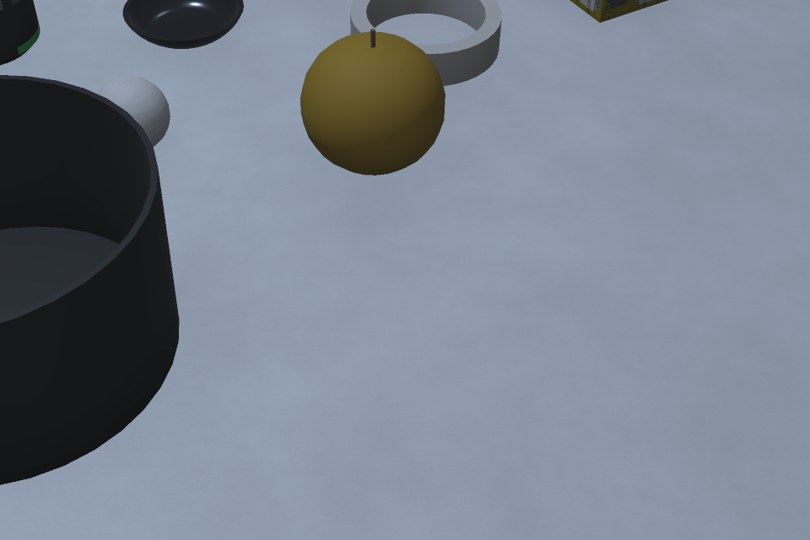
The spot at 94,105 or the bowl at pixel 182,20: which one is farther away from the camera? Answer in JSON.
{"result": "bowl at pixel 182,20"}
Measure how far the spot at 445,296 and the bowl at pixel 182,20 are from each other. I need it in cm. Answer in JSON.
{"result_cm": 29.8}
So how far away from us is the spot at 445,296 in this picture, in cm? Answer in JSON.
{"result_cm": 55.8}
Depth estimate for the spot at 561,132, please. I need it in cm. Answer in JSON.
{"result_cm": 65.7}
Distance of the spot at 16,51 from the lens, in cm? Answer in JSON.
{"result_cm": 69.2}
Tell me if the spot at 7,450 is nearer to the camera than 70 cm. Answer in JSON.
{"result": true}
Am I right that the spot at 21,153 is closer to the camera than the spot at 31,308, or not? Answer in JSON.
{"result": false}
